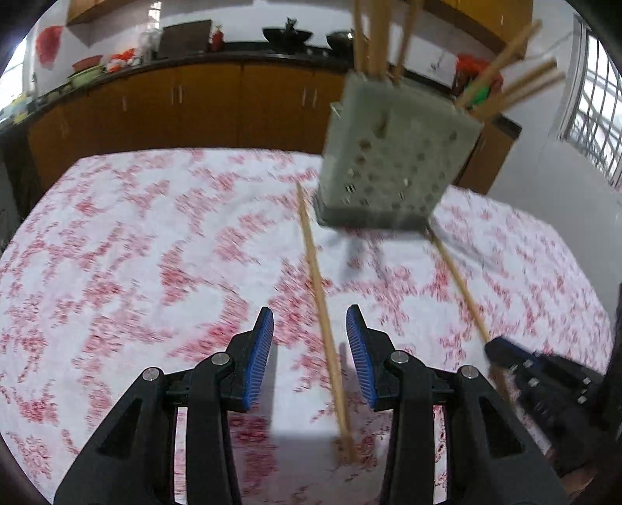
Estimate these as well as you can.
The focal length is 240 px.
<question>Which is the closer of the two, the point at (x=296, y=400) or the point at (x=430, y=172)?</question>
<answer>the point at (x=296, y=400)</answer>
<question>Which is closer to the camera if you compare the point at (x=494, y=167) and the point at (x=421, y=355)?</question>
<answer>the point at (x=421, y=355)</answer>
<question>Compare the point at (x=491, y=129) with the point at (x=243, y=160): which one is closer to the camera?</question>
<answer>the point at (x=243, y=160)</answer>
<question>Camera distance of the point at (x=401, y=200)?</question>
<answer>approx. 215 mm</answer>
<question>If I drew a straight line from the point at (x=430, y=172) to the point at (x=494, y=167), how long would it be?</question>
<answer>approx. 1828 mm</answer>
